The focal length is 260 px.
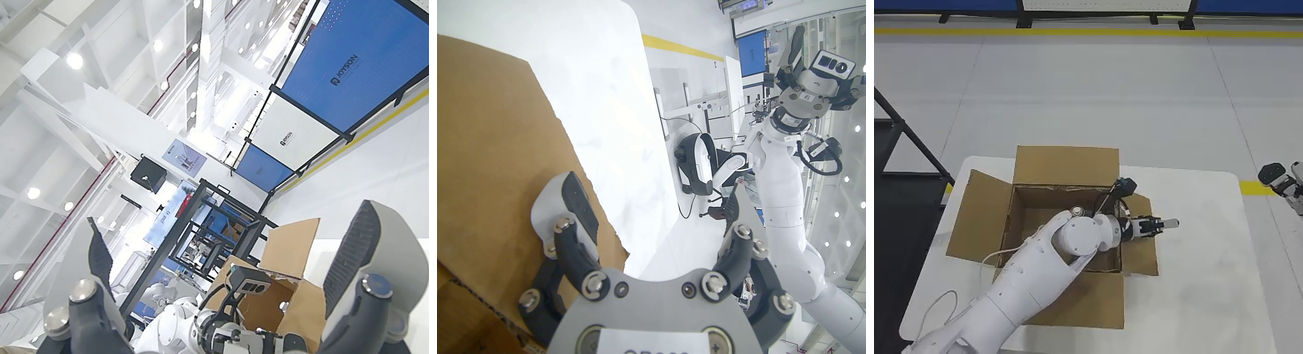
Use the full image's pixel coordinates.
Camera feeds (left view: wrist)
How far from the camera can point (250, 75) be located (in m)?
6.062

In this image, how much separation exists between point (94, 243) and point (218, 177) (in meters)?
3.903

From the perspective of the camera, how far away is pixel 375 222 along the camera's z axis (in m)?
0.081

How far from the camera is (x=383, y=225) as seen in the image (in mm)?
78

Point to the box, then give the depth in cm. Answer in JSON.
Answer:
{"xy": [287, 250], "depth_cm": 55.8}

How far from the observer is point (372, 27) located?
2.025 m

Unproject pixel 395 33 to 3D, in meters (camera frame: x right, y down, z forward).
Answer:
(1.461, -1.166, 1.947)

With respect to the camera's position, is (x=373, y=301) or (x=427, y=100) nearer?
(x=373, y=301)

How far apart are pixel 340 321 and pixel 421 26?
258.1 cm

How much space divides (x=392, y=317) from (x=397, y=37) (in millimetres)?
2659

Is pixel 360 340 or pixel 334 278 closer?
pixel 360 340

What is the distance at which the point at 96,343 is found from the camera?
6.7cm

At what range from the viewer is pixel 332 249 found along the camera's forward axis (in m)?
0.731

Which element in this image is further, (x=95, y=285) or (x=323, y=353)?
(x=95, y=285)

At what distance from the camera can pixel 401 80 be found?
2.241 metres

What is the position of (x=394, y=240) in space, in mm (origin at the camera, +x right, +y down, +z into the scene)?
(56, 20, 75)

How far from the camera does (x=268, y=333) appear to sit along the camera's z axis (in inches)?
14.92

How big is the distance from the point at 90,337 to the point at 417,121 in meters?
2.510
